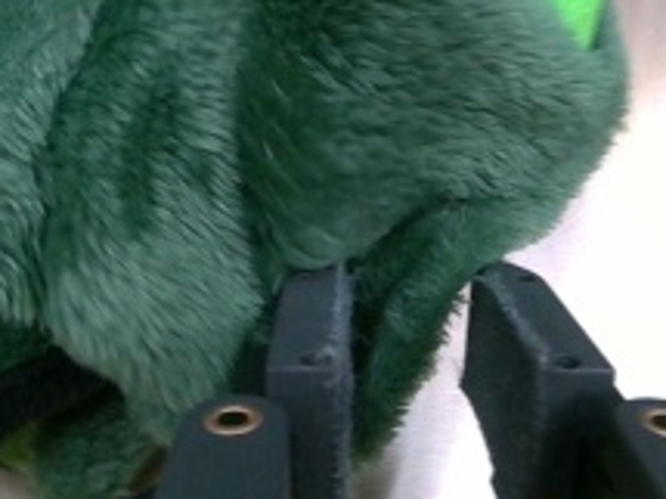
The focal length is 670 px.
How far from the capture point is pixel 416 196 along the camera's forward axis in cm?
10.0

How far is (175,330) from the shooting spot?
87mm

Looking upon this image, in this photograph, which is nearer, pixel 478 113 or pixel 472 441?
pixel 478 113

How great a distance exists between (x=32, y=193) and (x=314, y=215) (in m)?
0.040

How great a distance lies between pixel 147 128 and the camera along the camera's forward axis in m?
0.098

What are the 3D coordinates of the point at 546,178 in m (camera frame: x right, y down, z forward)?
(0.035, -0.012, 0.109)

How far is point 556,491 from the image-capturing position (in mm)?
75

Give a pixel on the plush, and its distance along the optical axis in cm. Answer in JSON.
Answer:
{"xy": [159, 134], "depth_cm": 9.9}

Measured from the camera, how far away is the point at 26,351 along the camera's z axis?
3.94 inches

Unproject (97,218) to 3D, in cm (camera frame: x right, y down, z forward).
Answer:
(-3.3, -0.4, 9.6)

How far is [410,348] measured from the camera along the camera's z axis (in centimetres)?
9.6

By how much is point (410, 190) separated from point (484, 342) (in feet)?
0.080

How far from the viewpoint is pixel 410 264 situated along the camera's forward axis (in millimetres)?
94

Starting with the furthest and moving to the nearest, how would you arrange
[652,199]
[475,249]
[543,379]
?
[652,199], [475,249], [543,379]

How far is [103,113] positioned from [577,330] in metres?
0.071

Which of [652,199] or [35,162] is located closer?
[35,162]

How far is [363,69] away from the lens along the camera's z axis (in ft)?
0.333
